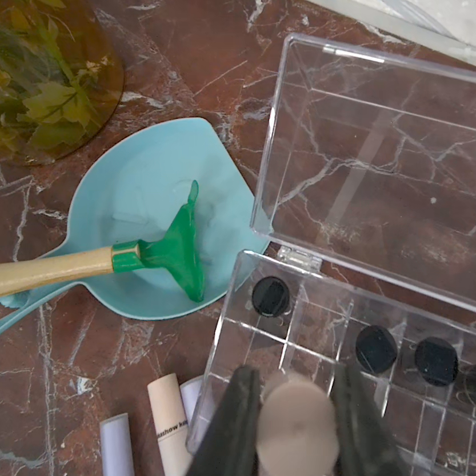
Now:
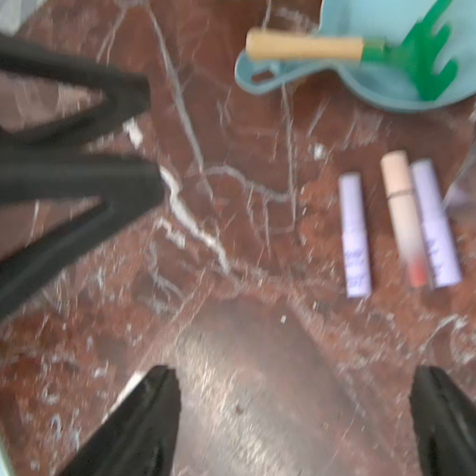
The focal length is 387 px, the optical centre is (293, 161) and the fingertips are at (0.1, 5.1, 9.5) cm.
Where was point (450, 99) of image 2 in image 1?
[217, 295]
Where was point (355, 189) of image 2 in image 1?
[120, 437]
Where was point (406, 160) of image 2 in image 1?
[174, 386]
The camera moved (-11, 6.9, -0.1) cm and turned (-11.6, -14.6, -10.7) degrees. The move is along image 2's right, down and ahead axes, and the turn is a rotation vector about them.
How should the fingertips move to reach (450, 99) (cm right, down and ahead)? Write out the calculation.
Same point in image 1: (217, 295)
Lens distortion: small
Corrected for the turn = (217, 295) rotated by (11.6, 14.6, 10.7) degrees = (303, 204)
Parallax in x = 303 - 450 = -147 px
Pixels from centre = 303 - 293 = 10 px
Depth = (focal length * move right - pixels from centre * move ahead) / parallax = (387 * (-11) - 10 * (-0.1)) / (-147) = (-4257 - (-1)) / (-147) = -4256 / (-147) = 29.0 cm
Right of the camera ≈ 11.8 cm
Down from the camera ≈ -4.3 cm
Offset = (right, down, depth) - fingertips = (11.8, -4.3, 29.0) - (0.1, 5.1, 9.5) = (11.7, -9.4, 19.5) cm
Is that point where the fingertips would close? no
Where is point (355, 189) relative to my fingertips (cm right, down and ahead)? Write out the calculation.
Same point in image 1: (120, 437)
Lens distortion: small
Corrected for the turn = (120, 437) rotated by (11.6, 14.6, 10.7) degrees = (207, 295)
Parallax in x = 207 - 355 = -148 px
Pixels from centre = 207 - 293 = -86 px
Depth = (focal length * move right - pixels from centre * move ahead) / parallax = (387 * (-11) - (-86) * (-0.1)) / (-148) = (-4257 - 8.6) / (-148) = -4265.6 / (-148) = 28.8 cm
Right of the camera = (x - centre x) * depth / focal length = (355 - 293) * 28.8 / 387 = 4.6 cm
Down from the camera = (y - centre y) * depth / focal length = (189 - 161) * 28.8 / 387 = 2.1 cm
Offset = (right, down, depth) - fingertips = (4.6, 2.1, 28.8) - (0.1, 5.1, 9.5) = (4.5, -3.0, 19.3) cm
Is that point where the fingertips would close? no
